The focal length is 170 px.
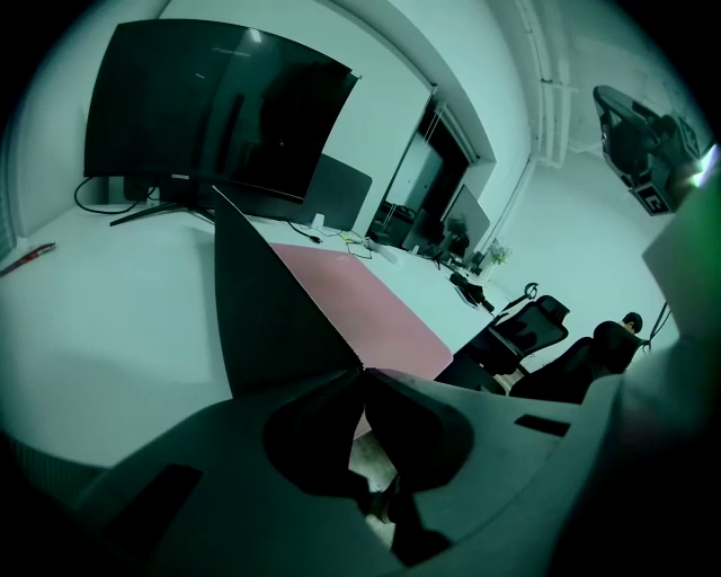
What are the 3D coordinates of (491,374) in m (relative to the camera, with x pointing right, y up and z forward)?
(1.048, -0.690, 1.069)

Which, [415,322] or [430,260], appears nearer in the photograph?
[415,322]

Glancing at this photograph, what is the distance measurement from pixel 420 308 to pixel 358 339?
0.252 m

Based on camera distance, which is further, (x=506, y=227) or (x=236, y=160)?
(x=506, y=227)

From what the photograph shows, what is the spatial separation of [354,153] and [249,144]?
59.1 centimetres

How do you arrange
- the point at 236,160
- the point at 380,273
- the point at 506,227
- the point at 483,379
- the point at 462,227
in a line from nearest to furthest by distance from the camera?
the point at 236,160 < the point at 380,273 < the point at 483,379 < the point at 462,227 < the point at 506,227

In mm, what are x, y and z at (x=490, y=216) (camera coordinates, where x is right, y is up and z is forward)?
(1572, 857, 1667)

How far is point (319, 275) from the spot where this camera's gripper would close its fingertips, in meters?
0.264

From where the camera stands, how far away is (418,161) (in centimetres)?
108.4

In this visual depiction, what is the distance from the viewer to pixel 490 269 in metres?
1.065

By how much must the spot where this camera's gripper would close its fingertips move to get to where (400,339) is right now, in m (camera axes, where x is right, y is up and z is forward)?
(0.062, -0.035, 0.171)

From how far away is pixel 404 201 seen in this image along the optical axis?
1.289m

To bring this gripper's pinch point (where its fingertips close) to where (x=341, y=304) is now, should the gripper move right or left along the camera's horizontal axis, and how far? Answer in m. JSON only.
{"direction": "left", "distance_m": 0.039}

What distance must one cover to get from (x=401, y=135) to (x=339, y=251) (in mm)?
827

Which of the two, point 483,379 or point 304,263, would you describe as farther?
point 483,379

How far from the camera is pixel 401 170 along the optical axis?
1063 millimetres

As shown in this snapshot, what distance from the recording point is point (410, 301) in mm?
440

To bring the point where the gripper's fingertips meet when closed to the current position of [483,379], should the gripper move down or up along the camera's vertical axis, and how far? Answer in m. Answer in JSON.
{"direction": "down", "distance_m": 0.455}

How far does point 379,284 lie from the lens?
1.412 ft

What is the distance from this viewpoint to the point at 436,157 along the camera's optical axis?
113.4 centimetres

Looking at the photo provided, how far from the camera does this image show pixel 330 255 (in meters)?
0.461

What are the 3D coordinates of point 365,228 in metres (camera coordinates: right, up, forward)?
(0.036, 0.379, 1.042)

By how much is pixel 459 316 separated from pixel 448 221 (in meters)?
0.621

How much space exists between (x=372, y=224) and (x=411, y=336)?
90.2 cm

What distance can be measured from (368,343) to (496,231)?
2.745 metres

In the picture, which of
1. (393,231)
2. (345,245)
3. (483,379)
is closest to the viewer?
(345,245)

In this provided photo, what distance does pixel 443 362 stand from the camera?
0.896 feet
